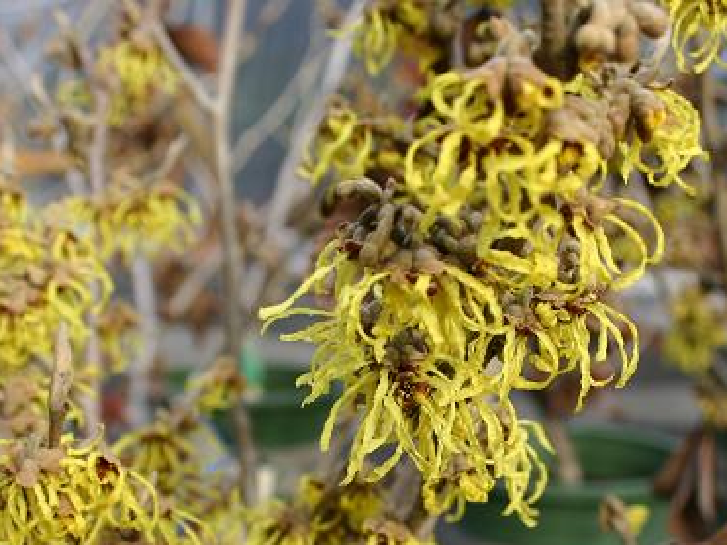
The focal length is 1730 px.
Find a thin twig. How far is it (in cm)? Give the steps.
Pixel: (145, 342)
Edge pixels: (140, 426), (145, 259)
Apparent size = sqrt((145 - 140)**2 + (426 - 259)**2) = 167 px
Real size ~ 9.7 cm
Distance = focal length * real size / apparent size = 1730 * 9.7 / 167 = 100.5 cm
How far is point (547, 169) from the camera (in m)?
0.421
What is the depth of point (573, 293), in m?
0.450
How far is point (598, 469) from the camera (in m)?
1.115
